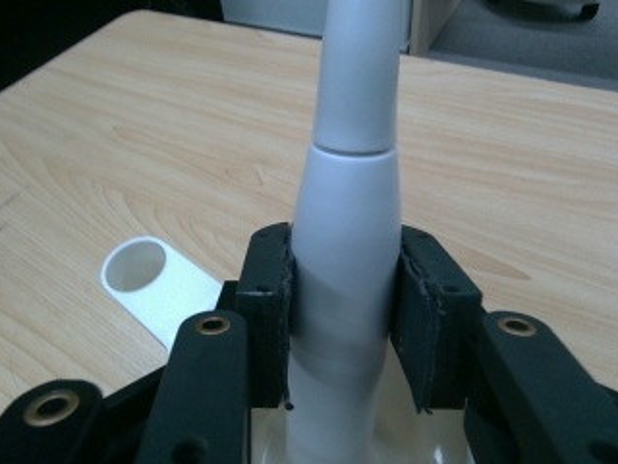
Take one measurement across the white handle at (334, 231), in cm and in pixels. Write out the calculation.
True span ≈ 2.3 cm
Edge pixels: (292, 230), (400, 233)
Apparent span = √((400 − 292)² + (233 − 230)²) = 108 px
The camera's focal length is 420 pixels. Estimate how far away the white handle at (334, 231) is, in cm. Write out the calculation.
Depth = focal length × true span / apparent span = 420 × 2.3 / 108 = 8.9 cm
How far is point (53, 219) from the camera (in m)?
0.284
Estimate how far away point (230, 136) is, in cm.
31.6
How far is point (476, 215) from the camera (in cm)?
24.4
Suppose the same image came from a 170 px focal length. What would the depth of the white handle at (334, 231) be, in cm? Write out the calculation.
Depth = focal length × true span / apparent span = 170 × 2.3 / 108 = 3.6 cm
